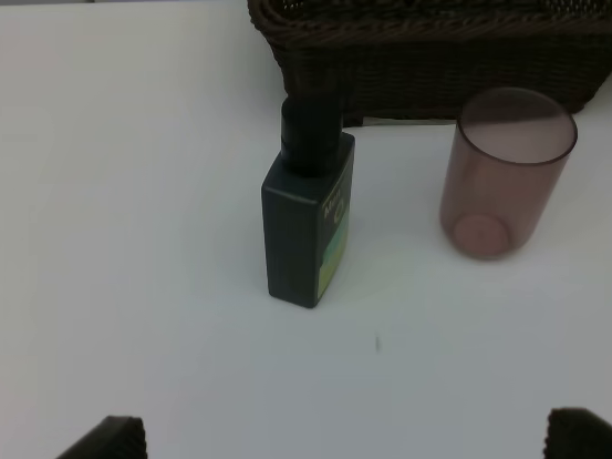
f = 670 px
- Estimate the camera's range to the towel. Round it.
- Not in the image.
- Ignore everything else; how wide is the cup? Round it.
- 6 cm.
